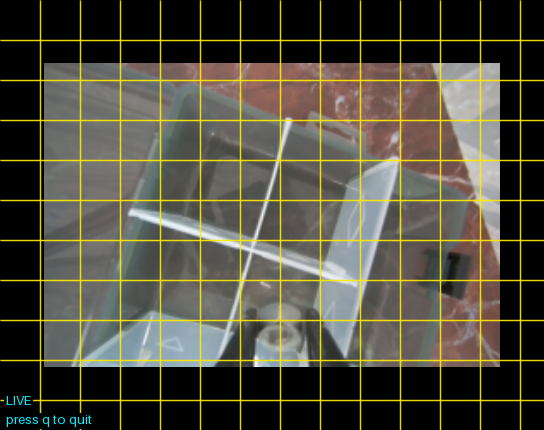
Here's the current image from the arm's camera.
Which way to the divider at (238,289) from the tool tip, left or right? left
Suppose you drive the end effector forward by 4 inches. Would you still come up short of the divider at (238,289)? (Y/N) N
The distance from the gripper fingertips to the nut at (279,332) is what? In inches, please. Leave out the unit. 0.3
